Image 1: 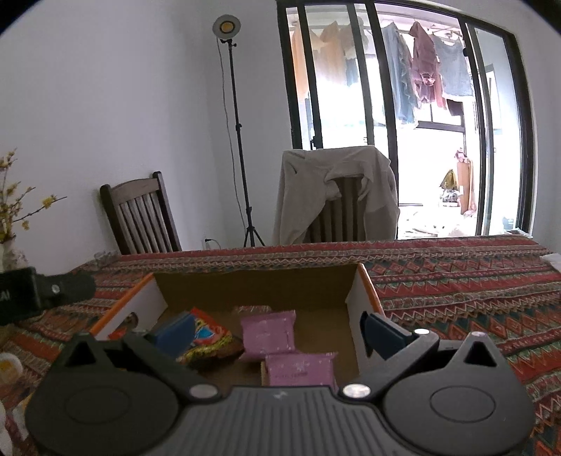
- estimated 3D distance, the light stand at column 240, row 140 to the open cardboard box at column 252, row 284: 1.44 m
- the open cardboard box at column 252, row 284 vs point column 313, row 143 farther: point column 313, row 143
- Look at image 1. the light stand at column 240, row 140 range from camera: 1.57 m
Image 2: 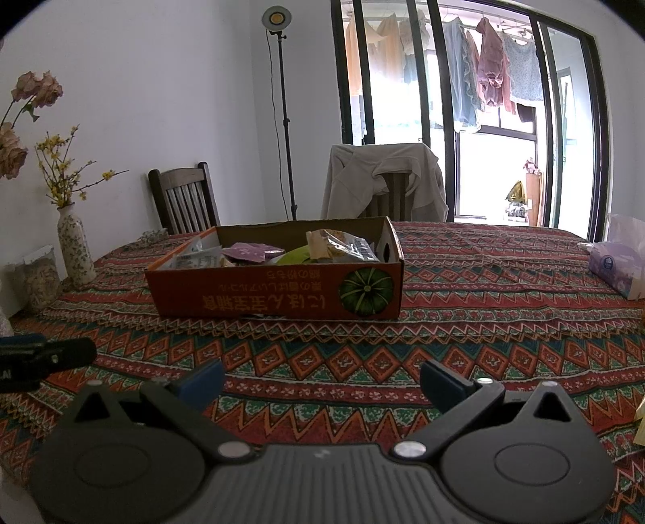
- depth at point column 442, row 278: 0.43 m
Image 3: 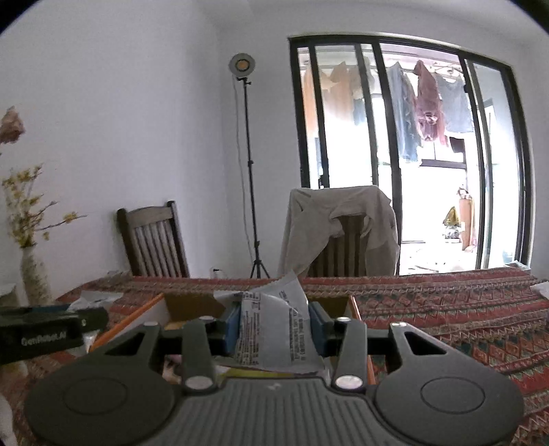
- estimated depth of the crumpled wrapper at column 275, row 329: 0.12 m
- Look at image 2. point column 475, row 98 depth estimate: 1.97 m
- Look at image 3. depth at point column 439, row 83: 2.02 m
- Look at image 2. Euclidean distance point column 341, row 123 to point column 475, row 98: 1.32 m
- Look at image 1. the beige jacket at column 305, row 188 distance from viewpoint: 1.12 m
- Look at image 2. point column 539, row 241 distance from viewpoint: 0.58 m
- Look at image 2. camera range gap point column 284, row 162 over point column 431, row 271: 1.41 m
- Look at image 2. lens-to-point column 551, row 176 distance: 1.74 m
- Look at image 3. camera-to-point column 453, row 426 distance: 0.03 m
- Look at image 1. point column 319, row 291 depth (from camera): 0.37 m
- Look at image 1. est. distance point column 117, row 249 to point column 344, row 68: 2.16 m
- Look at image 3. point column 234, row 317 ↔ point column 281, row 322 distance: 0.02 m
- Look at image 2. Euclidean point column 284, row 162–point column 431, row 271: 1.70 m
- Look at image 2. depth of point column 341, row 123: 1.84 m
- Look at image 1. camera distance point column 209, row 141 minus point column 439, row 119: -1.08 m
